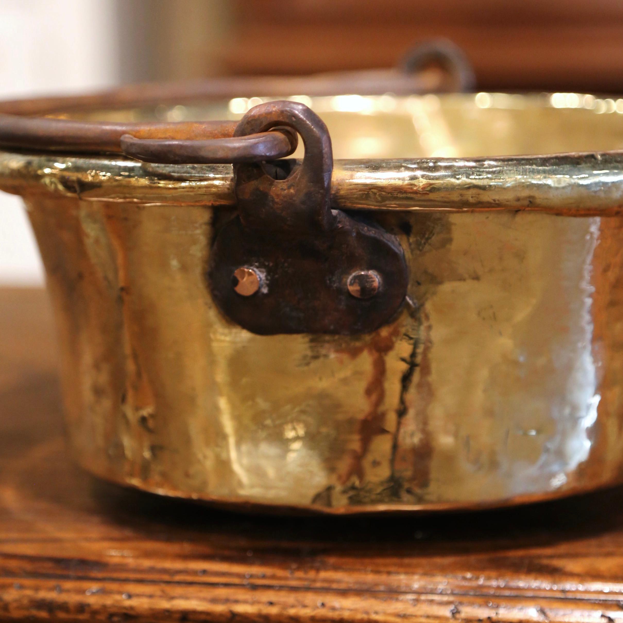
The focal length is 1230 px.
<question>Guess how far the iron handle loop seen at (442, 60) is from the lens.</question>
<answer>The iron handle loop seen at (442, 60) sits about 56.2 cm away.</answer>
